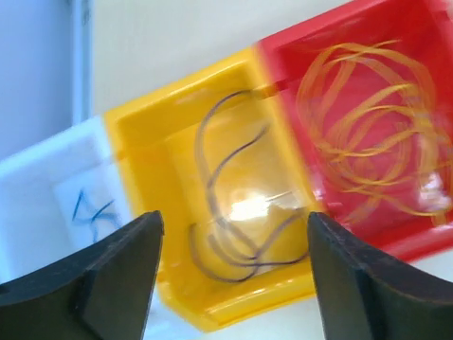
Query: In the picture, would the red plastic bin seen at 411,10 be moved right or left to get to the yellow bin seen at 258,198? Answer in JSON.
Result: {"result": "left"}
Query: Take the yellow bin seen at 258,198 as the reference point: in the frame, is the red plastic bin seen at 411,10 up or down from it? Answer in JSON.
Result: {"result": "up"}
